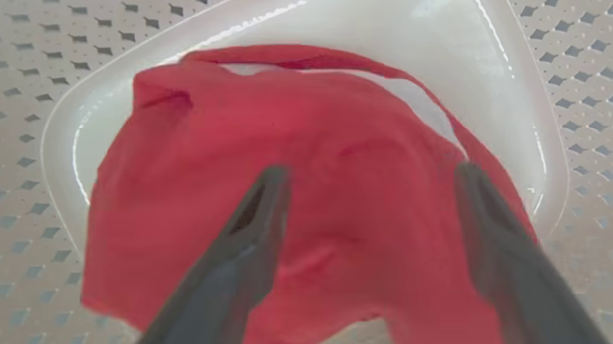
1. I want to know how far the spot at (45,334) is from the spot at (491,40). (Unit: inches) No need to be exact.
10 inches.
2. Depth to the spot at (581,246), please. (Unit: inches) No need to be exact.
8 inches.
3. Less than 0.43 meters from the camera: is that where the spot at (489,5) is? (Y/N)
Y.
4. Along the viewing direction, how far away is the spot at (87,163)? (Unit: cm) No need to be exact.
24 centimeters.
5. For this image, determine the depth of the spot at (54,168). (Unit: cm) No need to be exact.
23 centimeters.
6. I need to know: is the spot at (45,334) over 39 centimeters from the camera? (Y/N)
N.
